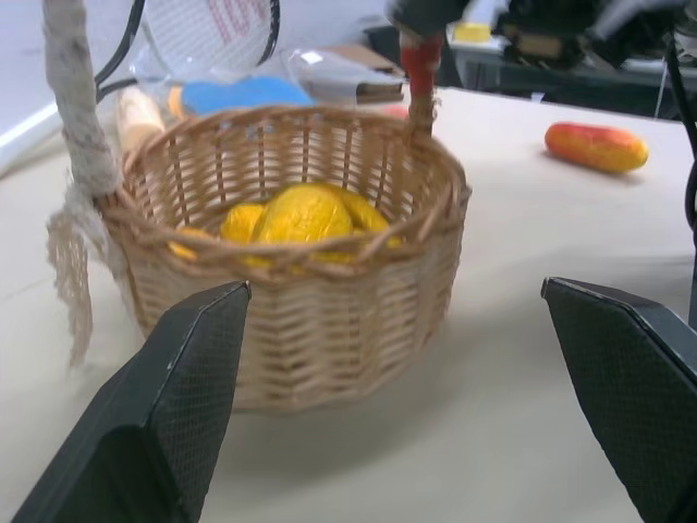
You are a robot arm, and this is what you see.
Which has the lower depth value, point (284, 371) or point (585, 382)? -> point (585, 382)
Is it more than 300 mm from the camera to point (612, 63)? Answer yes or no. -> no
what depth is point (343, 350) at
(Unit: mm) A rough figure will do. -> 190 mm
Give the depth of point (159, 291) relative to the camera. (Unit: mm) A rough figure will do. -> 179 mm
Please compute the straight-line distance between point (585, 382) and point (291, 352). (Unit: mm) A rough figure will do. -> 119 mm
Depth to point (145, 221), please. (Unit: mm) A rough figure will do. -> 169 mm
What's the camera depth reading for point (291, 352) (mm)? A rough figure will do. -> 180 mm
